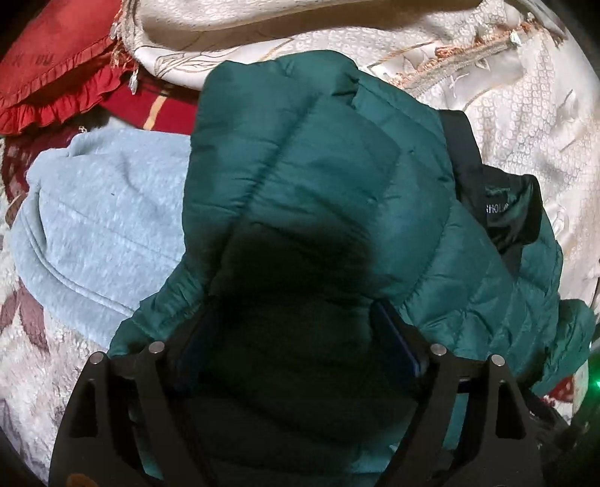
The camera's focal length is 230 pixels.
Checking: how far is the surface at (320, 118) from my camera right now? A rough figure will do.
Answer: 4 in.
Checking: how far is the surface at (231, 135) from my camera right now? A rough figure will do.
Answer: 4 in.
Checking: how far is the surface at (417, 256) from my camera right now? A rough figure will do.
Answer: 4 in.
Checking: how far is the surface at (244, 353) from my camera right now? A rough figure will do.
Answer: 4 in.
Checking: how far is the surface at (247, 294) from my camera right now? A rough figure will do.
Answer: 4 in.
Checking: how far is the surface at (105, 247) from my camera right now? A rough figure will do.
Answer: 4 in.
